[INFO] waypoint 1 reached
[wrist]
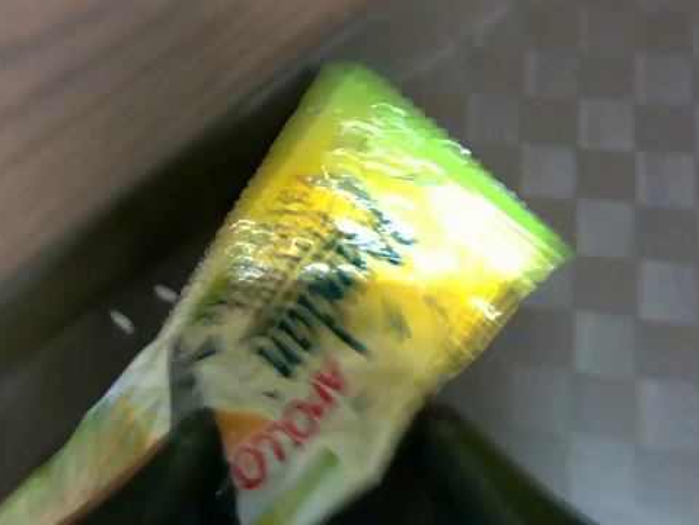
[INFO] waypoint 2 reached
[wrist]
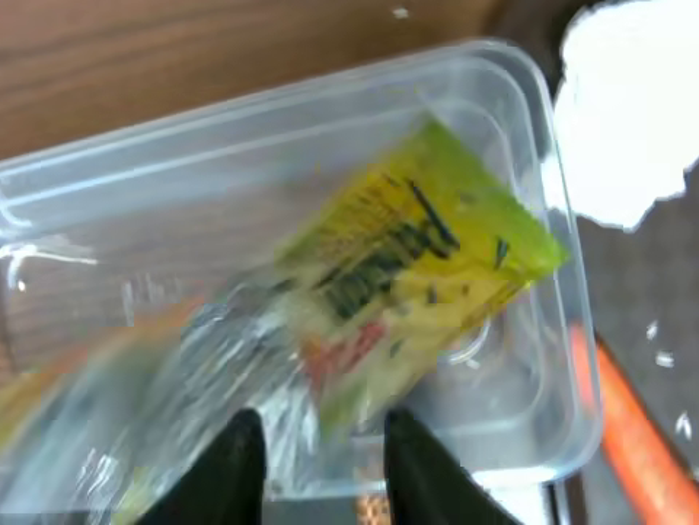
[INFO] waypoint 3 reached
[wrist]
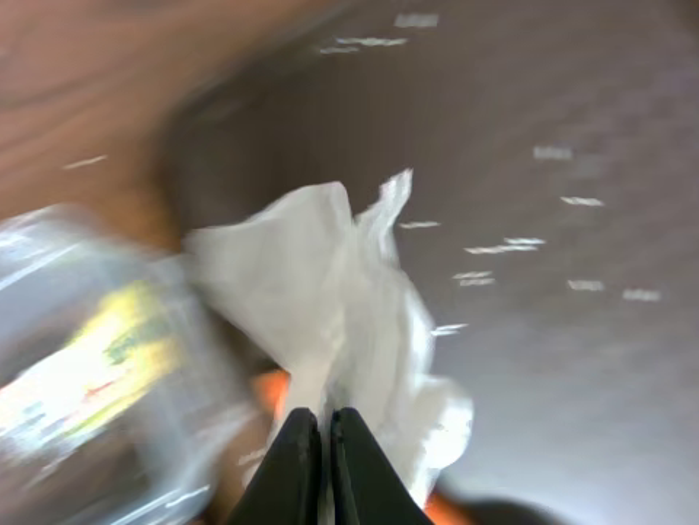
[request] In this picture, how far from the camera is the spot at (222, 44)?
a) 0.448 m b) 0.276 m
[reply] b
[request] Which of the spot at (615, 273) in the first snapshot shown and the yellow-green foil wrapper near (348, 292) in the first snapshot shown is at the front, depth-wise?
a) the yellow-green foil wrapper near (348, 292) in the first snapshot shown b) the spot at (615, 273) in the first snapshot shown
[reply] a
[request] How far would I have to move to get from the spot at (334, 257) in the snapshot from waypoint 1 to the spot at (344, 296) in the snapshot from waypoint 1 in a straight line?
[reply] 0.007 m.
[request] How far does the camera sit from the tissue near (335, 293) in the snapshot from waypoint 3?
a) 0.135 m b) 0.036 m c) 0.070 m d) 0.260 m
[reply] d
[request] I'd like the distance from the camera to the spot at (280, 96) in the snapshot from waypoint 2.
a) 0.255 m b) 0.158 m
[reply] b
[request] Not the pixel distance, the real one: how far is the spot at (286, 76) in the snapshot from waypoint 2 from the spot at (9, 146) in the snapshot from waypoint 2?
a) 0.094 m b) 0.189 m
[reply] b
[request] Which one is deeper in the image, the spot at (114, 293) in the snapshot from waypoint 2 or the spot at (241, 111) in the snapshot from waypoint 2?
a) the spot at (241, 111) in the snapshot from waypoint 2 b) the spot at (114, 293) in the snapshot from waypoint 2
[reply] b
